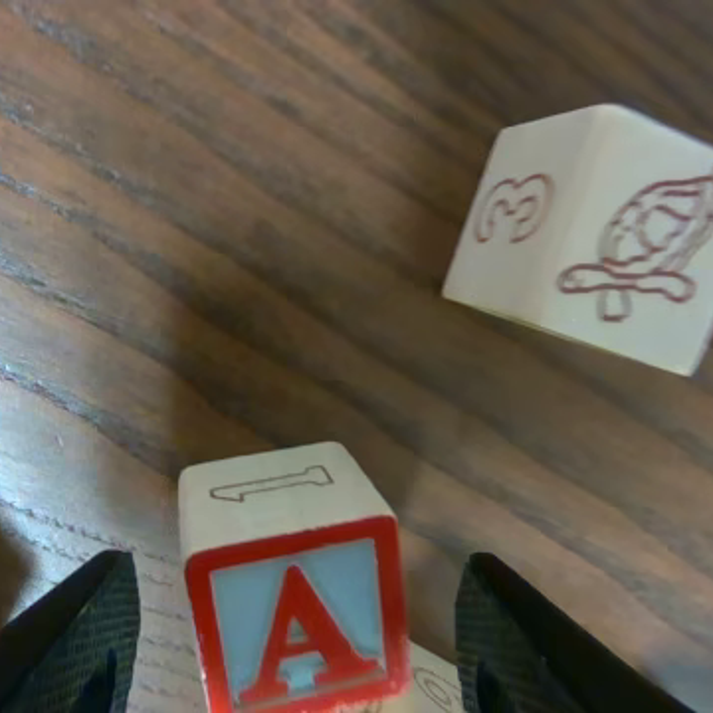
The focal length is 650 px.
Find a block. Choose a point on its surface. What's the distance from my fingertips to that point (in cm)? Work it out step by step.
Where the fingertips would meet: at (285, 585), depth ≈ 9.5 cm
Block: at (614, 216), depth ≈ 8.5 cm
Forward = object depth - fingertip depth = 8.5 - 9.5 = -1.0 cm
Right of the fingertips ≈ 4.4 cm
Down from the fingertips ≈ -5.2 cm
Total distance = √(forward² + right² + down²) = √((-1.0)² + 4.4² + (-5.2)²) = 6.9 cm
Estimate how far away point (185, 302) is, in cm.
10.6
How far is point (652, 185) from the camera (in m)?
0.085
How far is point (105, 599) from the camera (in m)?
0.081
